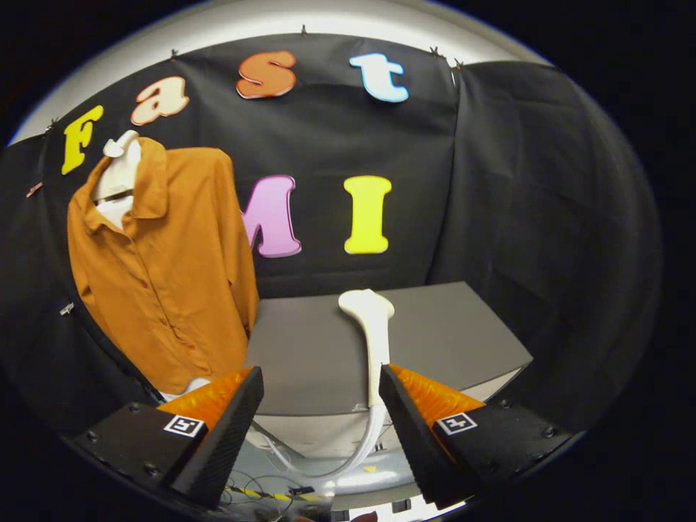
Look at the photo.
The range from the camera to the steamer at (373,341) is 36.4 cm.
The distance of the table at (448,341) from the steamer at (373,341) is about 15.3 cm.
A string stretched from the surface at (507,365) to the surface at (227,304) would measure 51.6 cm.
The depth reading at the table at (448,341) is 39.3 cm.
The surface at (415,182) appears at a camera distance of 81.2 cm.
